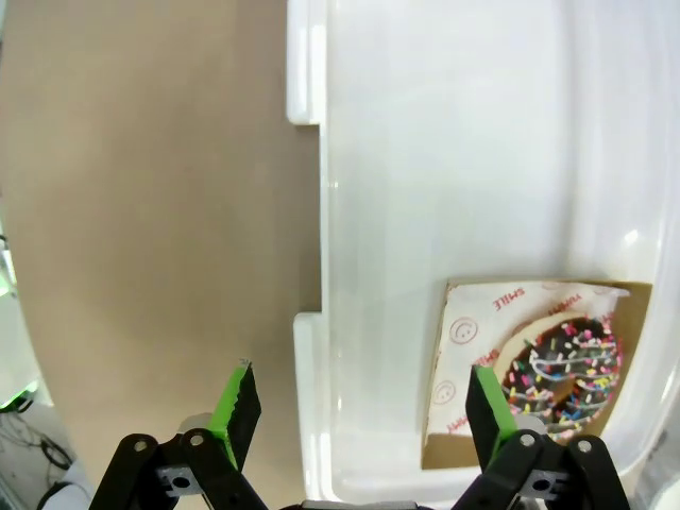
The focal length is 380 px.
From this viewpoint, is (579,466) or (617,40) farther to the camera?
(617,40)

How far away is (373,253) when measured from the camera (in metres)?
0.21

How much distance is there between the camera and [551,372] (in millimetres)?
192

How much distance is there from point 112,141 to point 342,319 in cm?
18.1

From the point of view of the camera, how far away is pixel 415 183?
7.97 inches

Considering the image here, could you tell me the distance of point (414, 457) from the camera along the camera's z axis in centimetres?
25.6

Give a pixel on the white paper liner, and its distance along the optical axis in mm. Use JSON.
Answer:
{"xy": [465, 338], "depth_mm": 227}

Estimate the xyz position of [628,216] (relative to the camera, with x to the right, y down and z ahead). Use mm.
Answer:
(190, -32, 203)

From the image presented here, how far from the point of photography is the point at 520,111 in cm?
18.8

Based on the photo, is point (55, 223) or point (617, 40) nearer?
point (617, 40)

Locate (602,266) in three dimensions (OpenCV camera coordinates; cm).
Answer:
(17.3, 0.1, 21.4)

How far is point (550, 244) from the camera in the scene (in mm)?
211

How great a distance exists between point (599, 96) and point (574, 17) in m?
0.05

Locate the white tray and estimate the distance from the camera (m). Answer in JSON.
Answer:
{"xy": [426, 159], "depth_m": 0.199}

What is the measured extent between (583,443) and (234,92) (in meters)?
0.22

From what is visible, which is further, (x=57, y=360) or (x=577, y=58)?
(x=57, y=360)

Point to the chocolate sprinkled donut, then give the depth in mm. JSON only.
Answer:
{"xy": [562, 366], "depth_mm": 191}

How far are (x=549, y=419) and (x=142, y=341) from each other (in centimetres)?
27.5

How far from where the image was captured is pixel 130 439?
90 mm

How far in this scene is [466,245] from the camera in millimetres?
212
